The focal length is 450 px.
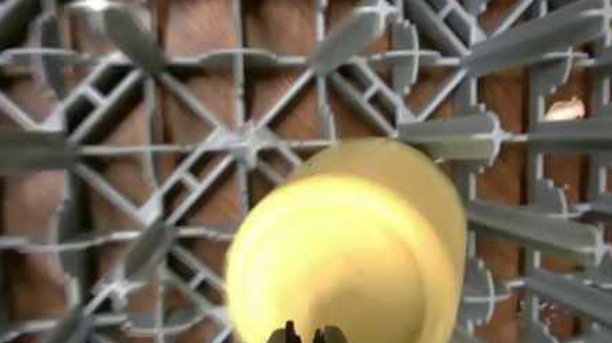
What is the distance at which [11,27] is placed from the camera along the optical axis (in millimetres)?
185

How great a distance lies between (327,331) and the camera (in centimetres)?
8.8

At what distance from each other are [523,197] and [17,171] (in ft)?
0.751

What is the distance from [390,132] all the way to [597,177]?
0.382 ft

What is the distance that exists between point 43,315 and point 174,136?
4.01 inches

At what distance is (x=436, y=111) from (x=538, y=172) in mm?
60

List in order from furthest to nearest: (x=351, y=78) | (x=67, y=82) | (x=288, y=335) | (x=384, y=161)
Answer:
(x=351, y=78) → (x=67, y=82) → (x=384, y=161) → (x=288, y=335)

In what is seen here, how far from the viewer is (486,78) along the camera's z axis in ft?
0.765

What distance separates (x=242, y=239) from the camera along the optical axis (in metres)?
0.110

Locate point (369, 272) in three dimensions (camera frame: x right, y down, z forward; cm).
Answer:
(1.5, 2.4, 10.5)

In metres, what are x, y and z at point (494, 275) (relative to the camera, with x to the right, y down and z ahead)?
(0.101, 0.056, 0.239)

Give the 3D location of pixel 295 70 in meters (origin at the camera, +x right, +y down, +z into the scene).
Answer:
(-0.005, -0.046, 0.210)

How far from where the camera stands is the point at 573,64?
8.74 inches

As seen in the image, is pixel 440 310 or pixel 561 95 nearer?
pixel 440 310

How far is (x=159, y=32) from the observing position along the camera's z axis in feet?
0.681

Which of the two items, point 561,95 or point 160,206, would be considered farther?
point 561,95

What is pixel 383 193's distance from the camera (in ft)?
0.343

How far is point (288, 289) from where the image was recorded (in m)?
0.108

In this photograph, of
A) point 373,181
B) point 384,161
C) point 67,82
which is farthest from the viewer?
point 67,82

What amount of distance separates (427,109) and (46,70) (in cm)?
16.1

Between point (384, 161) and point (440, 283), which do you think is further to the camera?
point (384, 161)

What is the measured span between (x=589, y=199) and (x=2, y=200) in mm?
290

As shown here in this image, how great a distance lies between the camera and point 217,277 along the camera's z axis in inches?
7.92
